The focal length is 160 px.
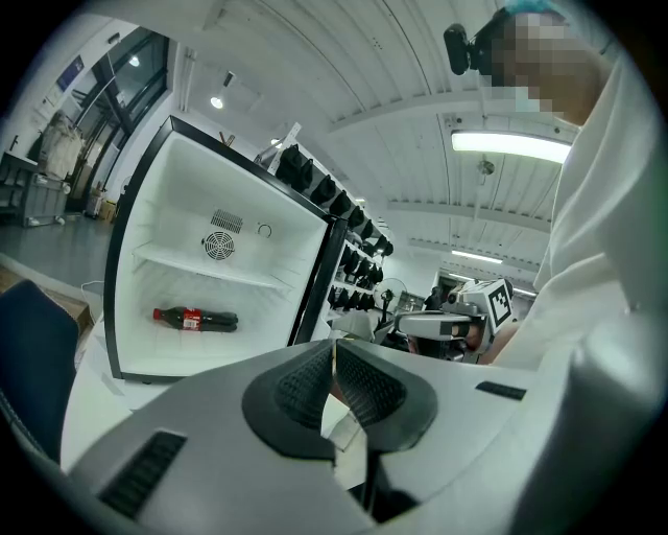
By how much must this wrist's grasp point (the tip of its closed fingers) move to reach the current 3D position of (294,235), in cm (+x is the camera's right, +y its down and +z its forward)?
(-12.6, -14.5, 35.9)

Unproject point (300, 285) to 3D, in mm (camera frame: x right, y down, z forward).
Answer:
(-86, 52, 400)

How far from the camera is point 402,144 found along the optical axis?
62.43 inches

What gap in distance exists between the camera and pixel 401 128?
1.35 meters

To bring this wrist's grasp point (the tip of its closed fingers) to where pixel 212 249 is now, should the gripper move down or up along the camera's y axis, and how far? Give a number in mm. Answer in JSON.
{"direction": "up", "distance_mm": 99}

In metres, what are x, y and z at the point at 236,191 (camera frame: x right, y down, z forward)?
(-0.223, -0.170, 0.309)

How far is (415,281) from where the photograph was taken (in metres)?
3.39

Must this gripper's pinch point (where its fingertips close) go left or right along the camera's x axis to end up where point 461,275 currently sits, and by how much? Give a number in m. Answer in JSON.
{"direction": "right", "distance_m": 3.339}

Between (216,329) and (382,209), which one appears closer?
(216,329)

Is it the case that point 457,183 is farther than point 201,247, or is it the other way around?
point 457,183

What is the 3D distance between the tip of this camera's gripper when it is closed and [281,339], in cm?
35.7

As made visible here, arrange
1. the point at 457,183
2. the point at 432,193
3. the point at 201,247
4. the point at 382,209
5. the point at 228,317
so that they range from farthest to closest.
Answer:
1. the point at 382,209
2. the point at 432,193
3. the point at 457,183
4. the point at 228,317
5. the point at 201,247

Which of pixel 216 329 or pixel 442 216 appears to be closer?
pixel 216 329

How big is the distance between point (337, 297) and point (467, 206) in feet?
8.85

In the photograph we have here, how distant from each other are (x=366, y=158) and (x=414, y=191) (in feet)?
3.46

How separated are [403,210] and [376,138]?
1.60m

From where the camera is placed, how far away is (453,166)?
1.55 metres

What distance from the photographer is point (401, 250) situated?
12.191 ft

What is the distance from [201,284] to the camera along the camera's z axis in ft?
1.23

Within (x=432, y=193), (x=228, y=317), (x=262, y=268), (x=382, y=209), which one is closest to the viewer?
(x=228, y=317)

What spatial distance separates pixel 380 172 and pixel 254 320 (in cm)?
265.9

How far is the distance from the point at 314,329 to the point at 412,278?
11.768 feet

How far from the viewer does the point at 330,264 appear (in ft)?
1.28

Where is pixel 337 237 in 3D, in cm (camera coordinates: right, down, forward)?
(1.0, -7.0, 39.2)

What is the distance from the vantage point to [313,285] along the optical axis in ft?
1.28

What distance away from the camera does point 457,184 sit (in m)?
1.82

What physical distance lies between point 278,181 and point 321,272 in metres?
0.23
